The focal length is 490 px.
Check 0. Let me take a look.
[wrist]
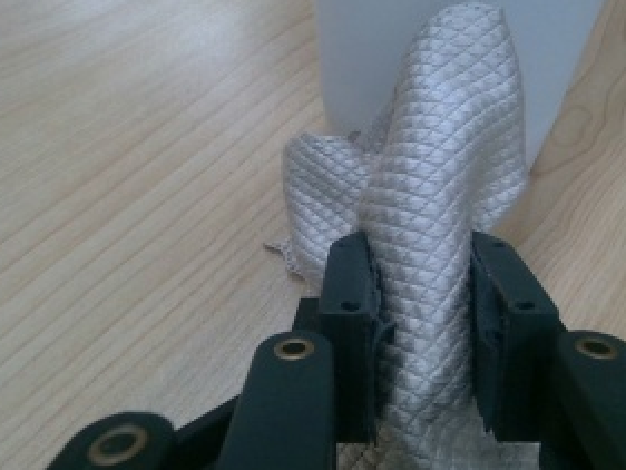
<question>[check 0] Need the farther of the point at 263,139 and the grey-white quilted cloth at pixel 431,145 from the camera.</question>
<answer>point at 263,139</answer>
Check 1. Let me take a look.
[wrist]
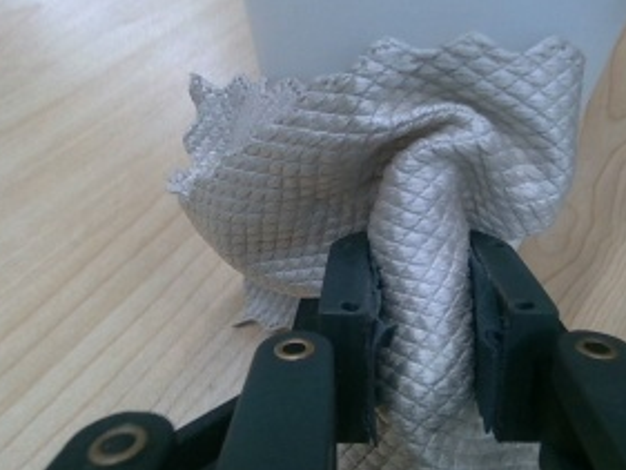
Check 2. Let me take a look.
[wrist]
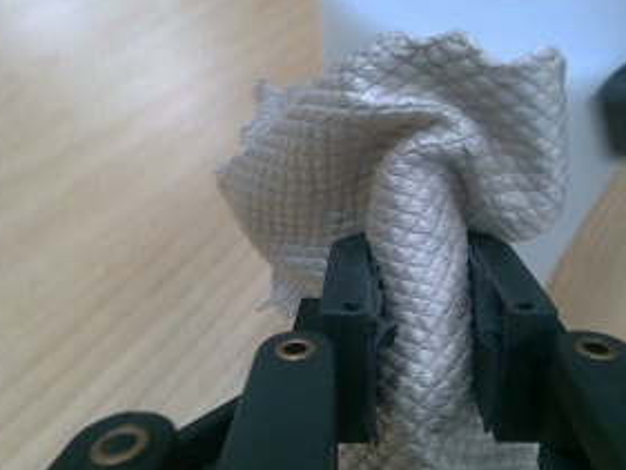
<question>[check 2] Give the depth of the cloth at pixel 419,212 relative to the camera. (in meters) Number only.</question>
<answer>0.080</answer>
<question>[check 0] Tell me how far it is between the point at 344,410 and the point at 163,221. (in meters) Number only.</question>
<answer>0.120</answer>
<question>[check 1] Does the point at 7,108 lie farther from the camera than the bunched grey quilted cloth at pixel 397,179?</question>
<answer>Yes</answer>
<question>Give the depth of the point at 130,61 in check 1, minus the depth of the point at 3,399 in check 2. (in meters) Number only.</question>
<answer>0.065</answer>
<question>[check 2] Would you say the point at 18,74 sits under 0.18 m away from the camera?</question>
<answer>No</answer>
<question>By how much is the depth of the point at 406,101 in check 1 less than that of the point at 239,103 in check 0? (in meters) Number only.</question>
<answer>0.122</answer>
